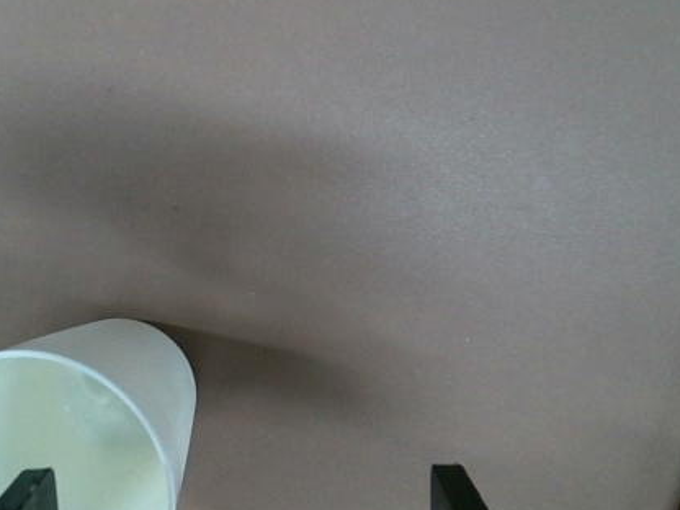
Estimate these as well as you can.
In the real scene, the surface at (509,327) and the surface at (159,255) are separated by 131 mm, point to point.
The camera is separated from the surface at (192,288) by 231 mm.
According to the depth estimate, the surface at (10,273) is 228 mm from the camera.
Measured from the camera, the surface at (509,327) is 237 mm away.
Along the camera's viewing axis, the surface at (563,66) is 225 mm out.
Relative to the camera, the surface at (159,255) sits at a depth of 229 mm.
